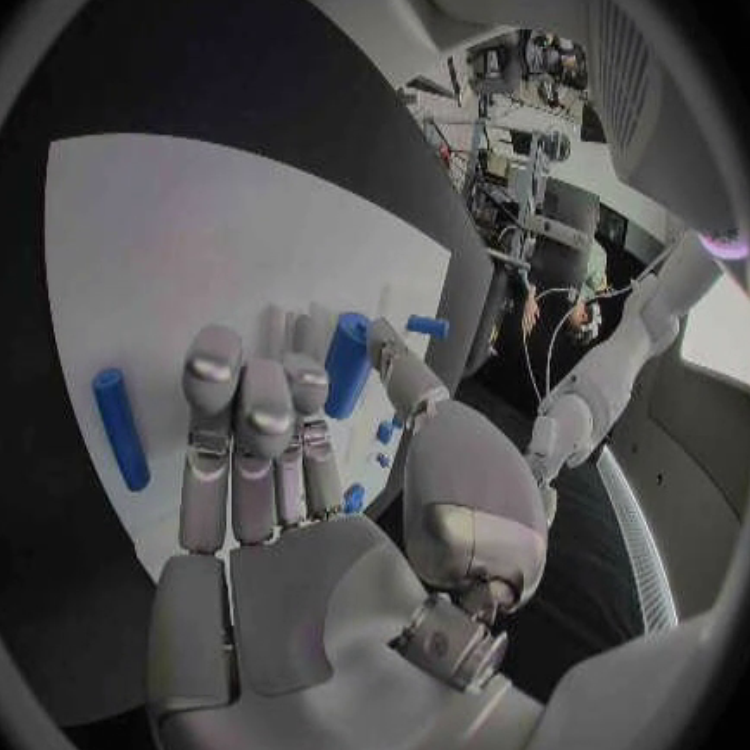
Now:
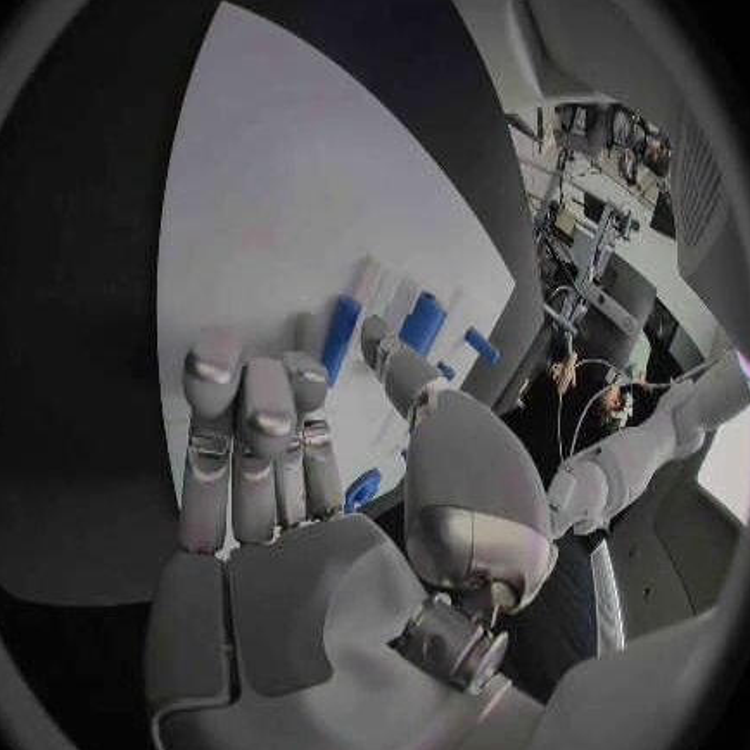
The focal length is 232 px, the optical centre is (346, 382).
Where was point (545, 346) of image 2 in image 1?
[502, 289]
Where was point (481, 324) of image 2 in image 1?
[422, 307]
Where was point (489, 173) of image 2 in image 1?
[391, 161]
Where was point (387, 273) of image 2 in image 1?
[301, 313]
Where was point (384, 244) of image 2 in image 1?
[288, 288]
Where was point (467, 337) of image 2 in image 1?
[410, 327]
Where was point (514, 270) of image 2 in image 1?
[445, 241]
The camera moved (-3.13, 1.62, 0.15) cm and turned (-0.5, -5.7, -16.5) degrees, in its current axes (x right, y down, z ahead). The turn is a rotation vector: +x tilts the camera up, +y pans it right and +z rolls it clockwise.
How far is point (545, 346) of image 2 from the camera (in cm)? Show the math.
Same point in image 1: (502, 289)
Lens distortion: too large to triangulate
Depth ≈ 120.1 cm
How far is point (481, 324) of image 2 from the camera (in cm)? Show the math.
Same point in image 1: (422, 307)
Lens distortion: too large to triangulate
Depth ≈ 27.0 cm
